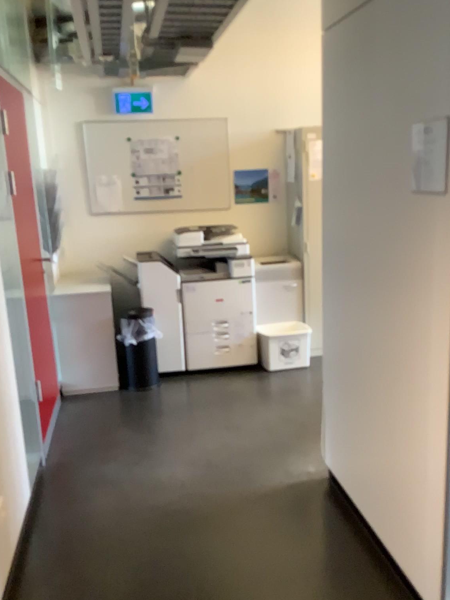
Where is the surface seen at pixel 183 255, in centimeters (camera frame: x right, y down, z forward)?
(-32, -34, 489)

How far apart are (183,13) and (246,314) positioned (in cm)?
250

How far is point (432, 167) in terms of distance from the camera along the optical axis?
190 cm

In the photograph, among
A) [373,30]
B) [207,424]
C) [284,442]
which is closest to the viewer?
[373,30]

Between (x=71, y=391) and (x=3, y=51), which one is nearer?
(x=3, y=51)

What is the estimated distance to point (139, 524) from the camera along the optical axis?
113 inches

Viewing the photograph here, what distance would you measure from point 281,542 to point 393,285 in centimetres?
123

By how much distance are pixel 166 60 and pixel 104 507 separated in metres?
2.81

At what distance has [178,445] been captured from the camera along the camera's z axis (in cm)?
369

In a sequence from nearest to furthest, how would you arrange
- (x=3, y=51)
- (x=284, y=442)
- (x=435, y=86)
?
(x=435, y=86)
(x=3, y=51)
(x=284, y=442)

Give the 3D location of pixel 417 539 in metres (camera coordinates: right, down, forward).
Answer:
(0.68, 0.84, 2.16)

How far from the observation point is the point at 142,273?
193 inches

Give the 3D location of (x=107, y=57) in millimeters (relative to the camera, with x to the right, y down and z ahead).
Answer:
(-746, -1532, 4009)

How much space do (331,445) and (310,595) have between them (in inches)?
36.3

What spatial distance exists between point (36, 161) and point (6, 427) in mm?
2304

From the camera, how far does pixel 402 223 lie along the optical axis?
214 cm

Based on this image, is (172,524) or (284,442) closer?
(172,524)

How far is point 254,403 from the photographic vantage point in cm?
426

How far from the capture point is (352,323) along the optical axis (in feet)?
8.91

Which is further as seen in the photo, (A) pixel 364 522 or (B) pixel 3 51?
(B) pixel 3 51

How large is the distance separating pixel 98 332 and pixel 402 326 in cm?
289

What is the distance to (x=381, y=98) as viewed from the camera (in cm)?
223

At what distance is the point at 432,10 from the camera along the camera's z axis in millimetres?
1829
